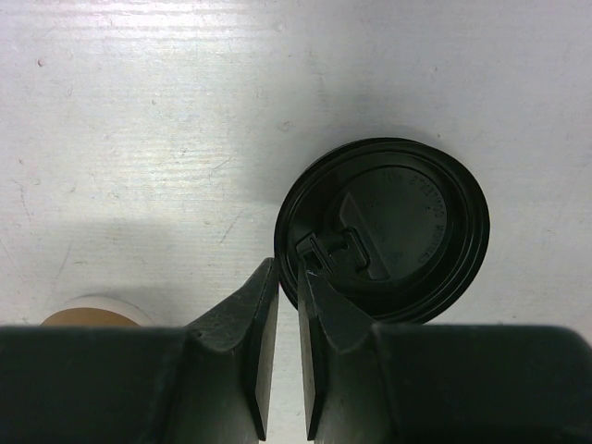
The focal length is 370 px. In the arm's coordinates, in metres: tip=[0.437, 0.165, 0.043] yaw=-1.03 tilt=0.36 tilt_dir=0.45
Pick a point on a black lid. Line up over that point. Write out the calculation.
Black lid: at (387, 213)
Going straight down, the gripper lands at: (286, 251)
Gap right in the picture ≈ 0.045 m
Gap up in the picture ≈ 0.014 m
Picture right, in the arm's axes = (cos(yaw), sin(yaw)) = (cos(-1.03), sin(-1.03)) = (0.515, -0.857)
Picture up, in the arm's axes = (-sin(yaw), cos(yaw)) = (0.857, 0.515)
Move = gap right * picture right + gap up * picture up = 0.045 * (0.515, -0.857) + 0.014 * (0.857, 0.515) = (0.035, -0.031) m
New position = tip + move = (0.437, 0.165) + (0.035, -0.031) = (0.472, 0.134) m
Length of the move = sqrt(0.035^2 + (-0.031)^2) = 0.047 m
Lined up before the move (within 0.02 m)? 0.047 >= 0.02, so no
